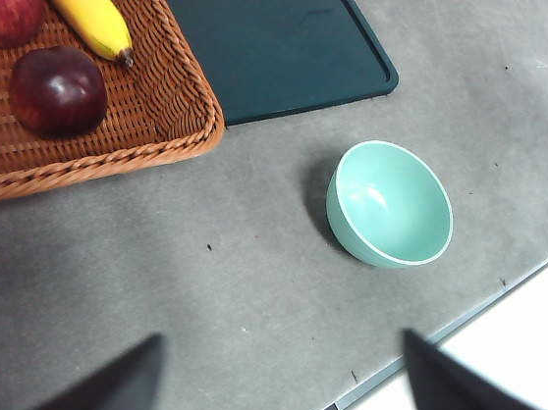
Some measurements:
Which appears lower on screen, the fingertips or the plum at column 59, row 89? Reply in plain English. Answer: The fingertips are lower in the shot.
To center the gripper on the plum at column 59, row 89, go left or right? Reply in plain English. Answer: For alignment with the plum at column 59, row 89, the direction of travel is left.
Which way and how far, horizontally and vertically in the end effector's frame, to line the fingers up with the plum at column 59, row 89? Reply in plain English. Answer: Aligning the claw with the plum at column 59, row 89 in the gripper's own frame takes 14.5 cm to the left and 5.8 cm up.
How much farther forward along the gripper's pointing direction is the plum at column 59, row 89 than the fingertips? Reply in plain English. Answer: The remaining forward travel before the fingers are even with the plum at column 59, row 89 is 19.6 cm.
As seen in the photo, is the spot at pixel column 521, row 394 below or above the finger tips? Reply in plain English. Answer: In the photo, the spot at pixel column 521, row 394 is below the finger tips.
